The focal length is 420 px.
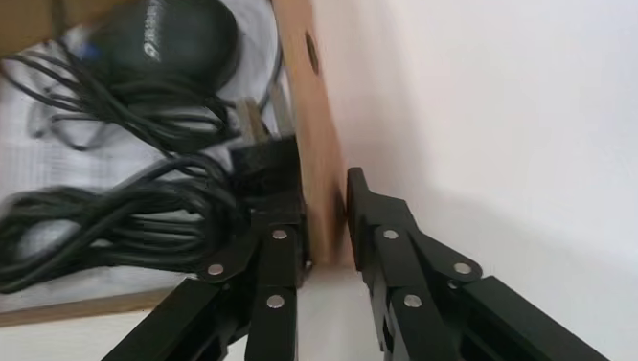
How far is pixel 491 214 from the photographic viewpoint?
0.501 feet

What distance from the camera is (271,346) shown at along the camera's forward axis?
7.6cm

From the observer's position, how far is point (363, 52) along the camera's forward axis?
17.7cm

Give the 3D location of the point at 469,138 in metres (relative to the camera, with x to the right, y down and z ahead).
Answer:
(0.056, -0.016, 0.158)

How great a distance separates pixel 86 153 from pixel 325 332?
0.511 feet

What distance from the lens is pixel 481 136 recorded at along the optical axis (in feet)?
0.513

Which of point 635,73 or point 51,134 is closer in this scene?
point 635,73

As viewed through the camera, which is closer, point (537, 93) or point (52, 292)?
point (537, 93)

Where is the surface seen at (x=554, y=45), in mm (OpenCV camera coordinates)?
(84, -48, 150)

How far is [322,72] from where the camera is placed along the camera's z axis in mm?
179

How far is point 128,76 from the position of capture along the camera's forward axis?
7.28 inches

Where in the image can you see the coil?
(109,225)

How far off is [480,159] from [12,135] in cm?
26.1

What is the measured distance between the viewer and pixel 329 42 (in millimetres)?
184

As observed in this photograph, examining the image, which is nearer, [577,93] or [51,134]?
[577,93]

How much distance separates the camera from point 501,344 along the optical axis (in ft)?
0.276

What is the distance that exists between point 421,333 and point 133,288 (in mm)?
160

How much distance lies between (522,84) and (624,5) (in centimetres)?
4.0
